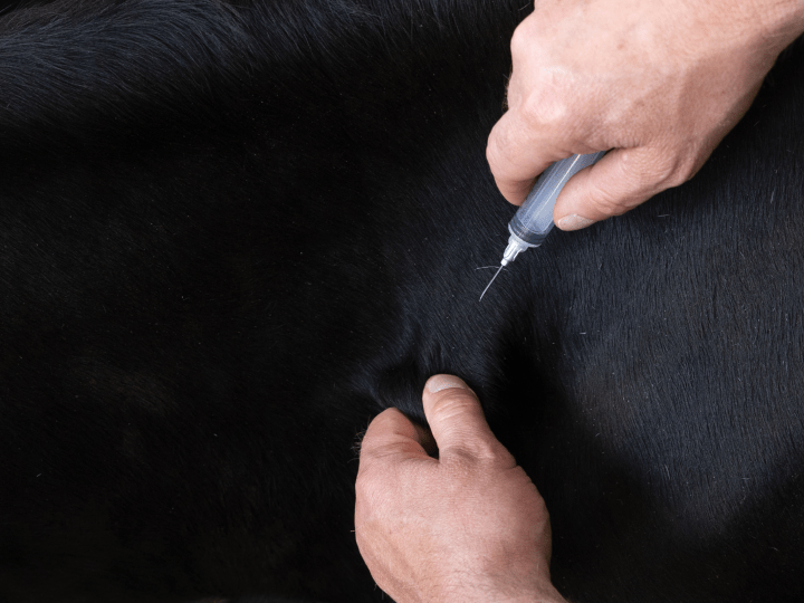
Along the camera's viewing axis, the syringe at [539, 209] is 47.7 centimetres out.
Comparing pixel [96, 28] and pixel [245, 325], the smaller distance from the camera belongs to pixel [96, 28].
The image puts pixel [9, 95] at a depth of 47.7 centimetres.
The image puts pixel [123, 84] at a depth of 47.6 centimetres.
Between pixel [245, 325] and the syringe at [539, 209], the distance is 19.9 centimetres.
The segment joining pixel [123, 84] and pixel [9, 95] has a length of 6.3 centimetres.
